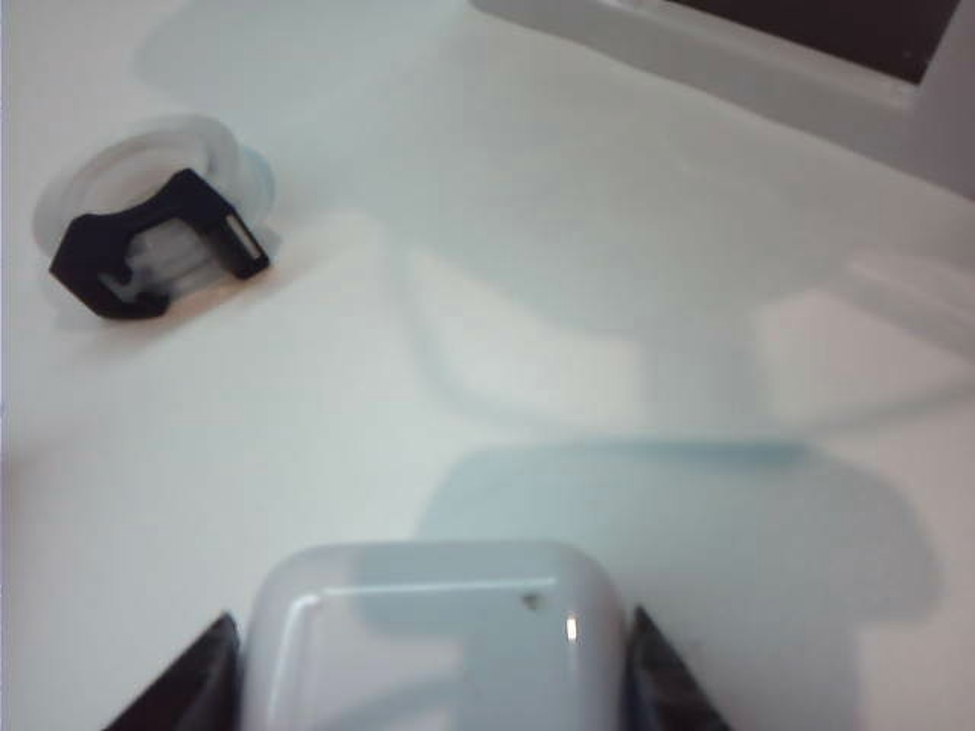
Move the end effector until it points at the small black clip @ (93, 250) — how far in each direction, sideways and vertical?
a: left: 7.6 cm / up: 3.0 cm
b: right: 7.6 cm / down: 3.0 cm
c: right: 7.6 cm / up: 3.0 cm
d: left: 7.6 cm / down: 3.0 cm
a
Question for the scene: gripper goes 3 cm ahead in its facing direction — is the small black clip @ (93, 250) still beyond it?
a: No
b: Yes
b
